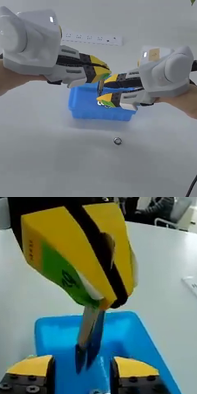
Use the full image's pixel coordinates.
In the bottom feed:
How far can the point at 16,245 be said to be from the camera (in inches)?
16.32

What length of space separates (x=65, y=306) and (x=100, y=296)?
22.6cm

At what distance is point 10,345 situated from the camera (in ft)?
0.682

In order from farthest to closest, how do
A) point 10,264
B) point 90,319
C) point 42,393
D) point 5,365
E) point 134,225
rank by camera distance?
1. point 134,225
2. point 10,264
3. point 5,365
4. point 90,319
5. point 42,393

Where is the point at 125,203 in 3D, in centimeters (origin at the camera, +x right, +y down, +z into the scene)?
(36.5, -118.6, 217.2)

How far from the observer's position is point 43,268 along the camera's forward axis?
3.05 inches

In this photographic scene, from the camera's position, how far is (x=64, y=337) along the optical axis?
0.687ft

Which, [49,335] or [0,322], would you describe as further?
[0,322]

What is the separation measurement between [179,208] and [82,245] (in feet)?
7.890

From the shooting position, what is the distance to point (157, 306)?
33.0 cm

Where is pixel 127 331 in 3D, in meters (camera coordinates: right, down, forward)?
(0.037, 0.046, 0.230)

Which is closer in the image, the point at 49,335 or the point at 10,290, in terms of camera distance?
the point at 49,335

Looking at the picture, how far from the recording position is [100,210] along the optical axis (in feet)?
0.272

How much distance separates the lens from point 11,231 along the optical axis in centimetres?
47.8

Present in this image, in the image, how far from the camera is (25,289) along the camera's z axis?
0.296 meters

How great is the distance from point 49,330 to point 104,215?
14.7 cm

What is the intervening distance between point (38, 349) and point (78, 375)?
0.062m
